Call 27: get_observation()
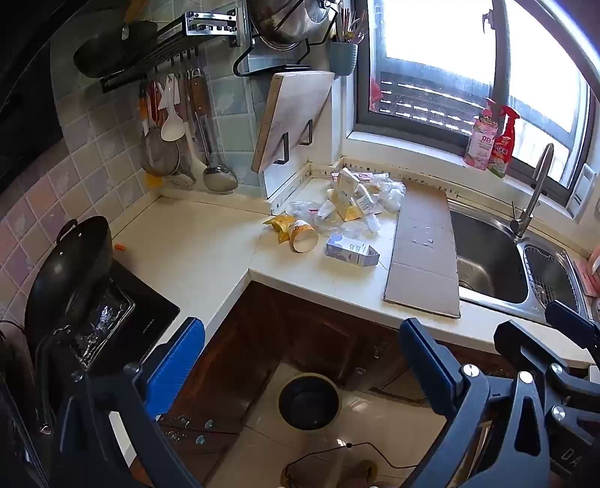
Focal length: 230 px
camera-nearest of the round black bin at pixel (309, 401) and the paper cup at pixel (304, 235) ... paper cup
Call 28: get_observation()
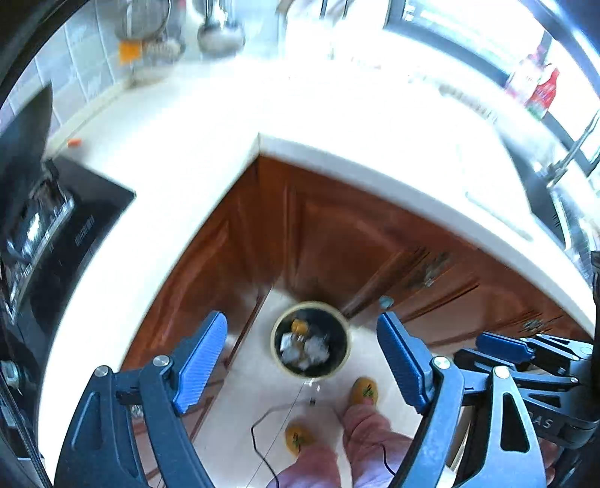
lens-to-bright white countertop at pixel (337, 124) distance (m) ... 0.28
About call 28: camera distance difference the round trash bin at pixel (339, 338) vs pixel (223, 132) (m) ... 0.45
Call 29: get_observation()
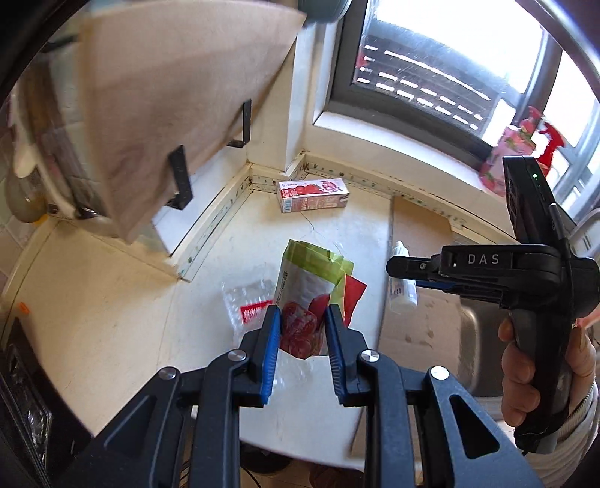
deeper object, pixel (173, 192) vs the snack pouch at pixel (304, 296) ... pixel (173, 192)
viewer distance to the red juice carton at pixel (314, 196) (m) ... 0.42
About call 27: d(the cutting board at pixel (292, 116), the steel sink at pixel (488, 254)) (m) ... 0.79
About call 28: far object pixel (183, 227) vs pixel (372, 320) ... pixel (372, 320)
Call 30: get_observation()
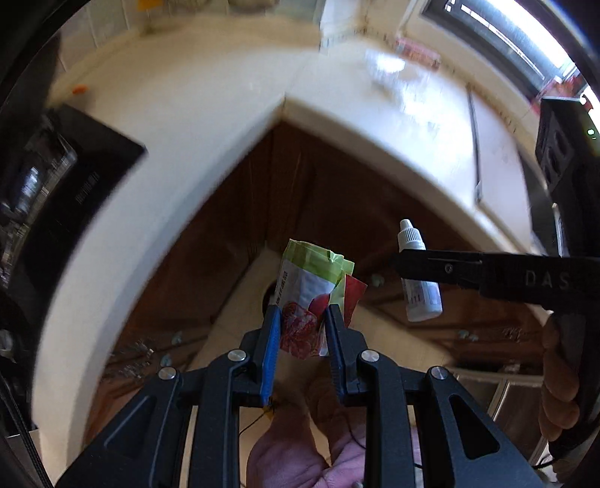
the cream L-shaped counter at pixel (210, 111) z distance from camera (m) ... 0.21
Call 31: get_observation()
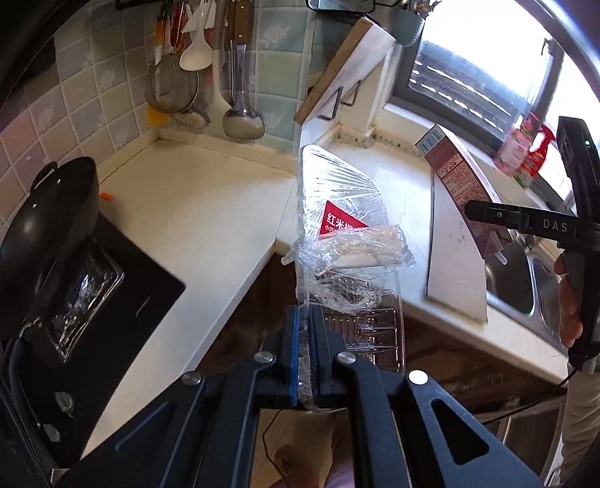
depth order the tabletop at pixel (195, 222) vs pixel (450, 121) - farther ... pixel (450, 121)
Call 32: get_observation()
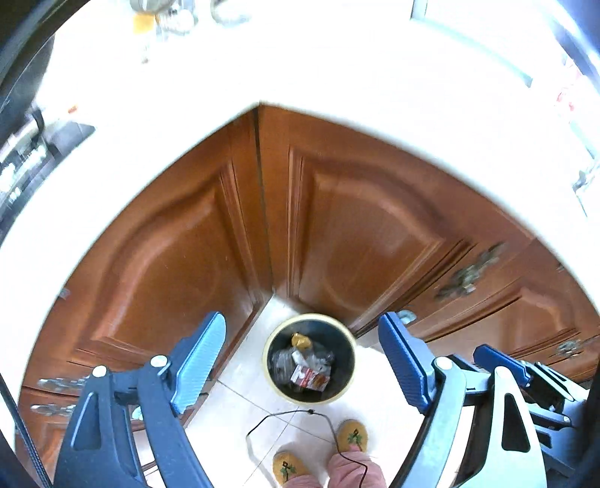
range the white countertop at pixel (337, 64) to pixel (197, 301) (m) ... 0.38
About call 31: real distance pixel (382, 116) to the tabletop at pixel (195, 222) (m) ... 0.65
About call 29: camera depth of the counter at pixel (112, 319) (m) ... 0.28
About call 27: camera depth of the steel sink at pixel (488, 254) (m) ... 0.63
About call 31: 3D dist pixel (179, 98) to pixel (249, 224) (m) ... 0.36
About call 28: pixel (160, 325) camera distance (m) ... 0.26
